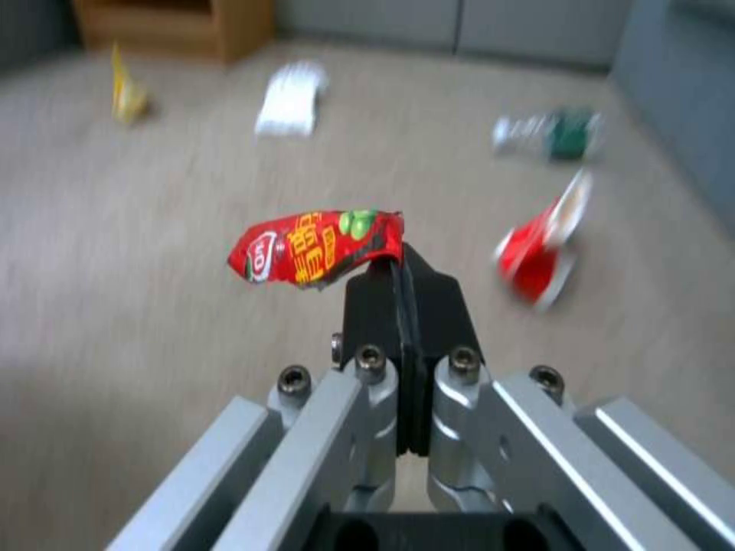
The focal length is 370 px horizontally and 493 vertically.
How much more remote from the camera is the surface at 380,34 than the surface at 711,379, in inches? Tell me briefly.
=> Looks like 30.8 in.
